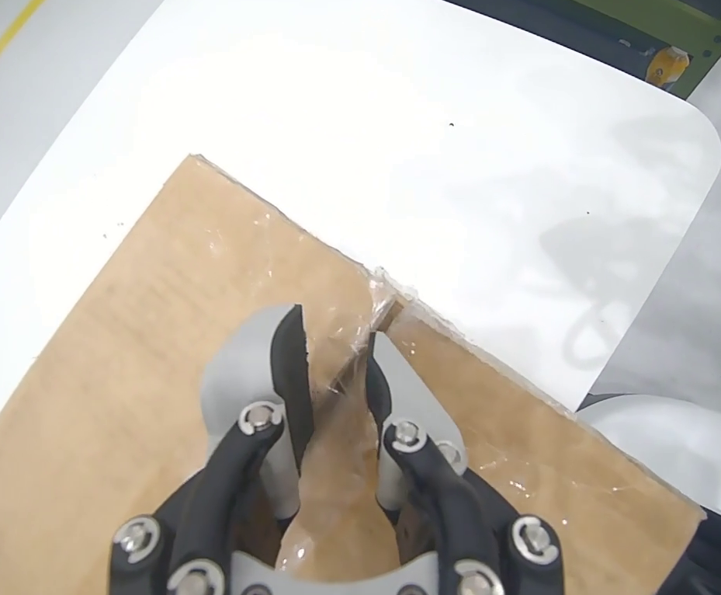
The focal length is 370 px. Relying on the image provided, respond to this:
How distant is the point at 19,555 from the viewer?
0.13 m

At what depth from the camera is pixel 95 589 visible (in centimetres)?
12.4

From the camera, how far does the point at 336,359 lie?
0.14 m

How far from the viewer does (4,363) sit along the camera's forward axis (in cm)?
34.9

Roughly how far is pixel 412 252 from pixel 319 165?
0.401ft

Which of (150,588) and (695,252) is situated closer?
(150,588)

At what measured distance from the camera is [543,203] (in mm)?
316

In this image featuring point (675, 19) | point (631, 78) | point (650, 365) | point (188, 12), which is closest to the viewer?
point (631, 78)

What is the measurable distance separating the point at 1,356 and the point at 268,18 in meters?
0.46

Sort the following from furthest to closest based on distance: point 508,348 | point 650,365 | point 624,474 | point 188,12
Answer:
1. point 650,365
2. point 188,12
3. point 508,348
4. point 624,474

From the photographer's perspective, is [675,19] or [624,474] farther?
[675,19]

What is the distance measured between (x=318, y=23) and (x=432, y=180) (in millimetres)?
218

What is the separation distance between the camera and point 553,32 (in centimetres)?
93.3

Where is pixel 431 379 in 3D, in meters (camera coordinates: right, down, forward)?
(0.025, 0.029, 0.129)

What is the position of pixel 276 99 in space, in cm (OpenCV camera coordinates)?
(-8.3, -19.6, 38.3)

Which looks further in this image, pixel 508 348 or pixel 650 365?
pixel 650 365

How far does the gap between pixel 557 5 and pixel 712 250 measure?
69.9cm

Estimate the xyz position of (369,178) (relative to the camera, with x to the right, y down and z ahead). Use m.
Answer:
(0.008, -0.106, 0.345)

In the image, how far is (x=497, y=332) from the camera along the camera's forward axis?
0.960 feet

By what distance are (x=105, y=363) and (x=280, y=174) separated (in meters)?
0.26

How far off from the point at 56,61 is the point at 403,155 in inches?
69.18

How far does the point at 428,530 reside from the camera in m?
0.07

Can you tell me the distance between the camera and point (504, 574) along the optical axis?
0.211ft
